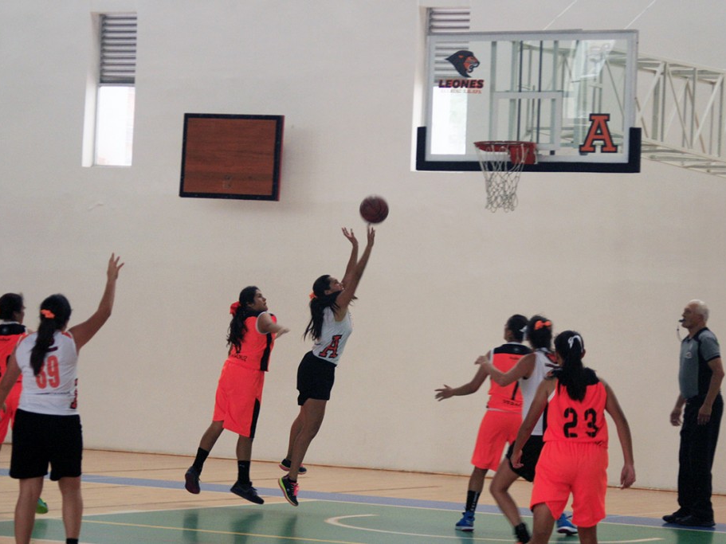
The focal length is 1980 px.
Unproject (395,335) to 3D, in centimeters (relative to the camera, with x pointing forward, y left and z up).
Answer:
(2027, -33, -65)

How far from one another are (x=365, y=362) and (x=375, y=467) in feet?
3.54

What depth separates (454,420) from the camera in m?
19.8

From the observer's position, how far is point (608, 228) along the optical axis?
758 inches

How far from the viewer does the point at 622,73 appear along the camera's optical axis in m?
15.3

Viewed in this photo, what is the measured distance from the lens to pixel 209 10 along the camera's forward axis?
21636 millimetres

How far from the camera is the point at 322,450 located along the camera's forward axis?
809 inches

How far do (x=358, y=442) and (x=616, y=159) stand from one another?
601 centimetres

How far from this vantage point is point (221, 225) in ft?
69.9

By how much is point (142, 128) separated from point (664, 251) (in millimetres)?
6222

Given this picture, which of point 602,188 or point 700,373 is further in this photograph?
point 602,188

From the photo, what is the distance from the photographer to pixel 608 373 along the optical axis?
19052 mm

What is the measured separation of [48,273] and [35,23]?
2.85 m

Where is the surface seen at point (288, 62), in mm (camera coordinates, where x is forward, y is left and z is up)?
(21117, 789, 2232)

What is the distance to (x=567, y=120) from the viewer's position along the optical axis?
15.5 meters

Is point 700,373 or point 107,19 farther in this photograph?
point 107,19

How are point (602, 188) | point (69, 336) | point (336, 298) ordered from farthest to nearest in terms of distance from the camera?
point (602, 188)
point (336, 298)
point (69, 336)

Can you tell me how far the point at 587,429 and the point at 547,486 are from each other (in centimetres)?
33

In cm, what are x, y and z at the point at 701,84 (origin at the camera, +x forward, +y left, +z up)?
(1883, -321, 178)

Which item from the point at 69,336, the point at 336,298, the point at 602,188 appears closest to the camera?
the point at 69,336

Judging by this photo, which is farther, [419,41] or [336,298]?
[419,41]

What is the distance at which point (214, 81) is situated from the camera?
21495mm

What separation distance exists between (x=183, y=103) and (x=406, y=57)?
8.82ft
